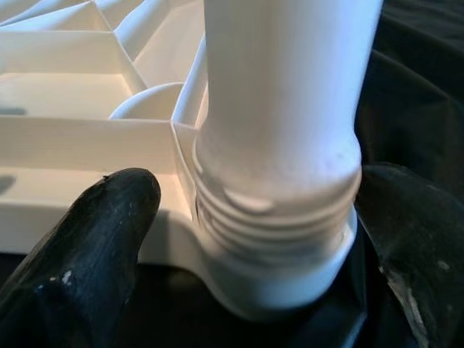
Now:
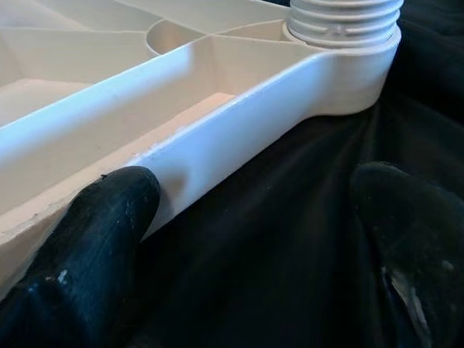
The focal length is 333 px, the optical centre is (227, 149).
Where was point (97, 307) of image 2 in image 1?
on the gripper
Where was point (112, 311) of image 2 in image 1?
on the gripper
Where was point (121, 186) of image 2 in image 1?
on the gripper
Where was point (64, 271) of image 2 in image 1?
on the gripper
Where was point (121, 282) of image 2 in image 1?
on the gripper
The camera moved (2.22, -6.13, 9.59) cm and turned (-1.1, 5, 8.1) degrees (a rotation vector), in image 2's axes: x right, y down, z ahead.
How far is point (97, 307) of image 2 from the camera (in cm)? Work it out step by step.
In image 1: it moves with the camera, so can't triangulate
Depth by eye: about 6.3 cm
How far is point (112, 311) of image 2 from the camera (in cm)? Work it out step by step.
In image 1: it moves with the camera, so can't triangulate
Depth by eye: about 6.9 cm
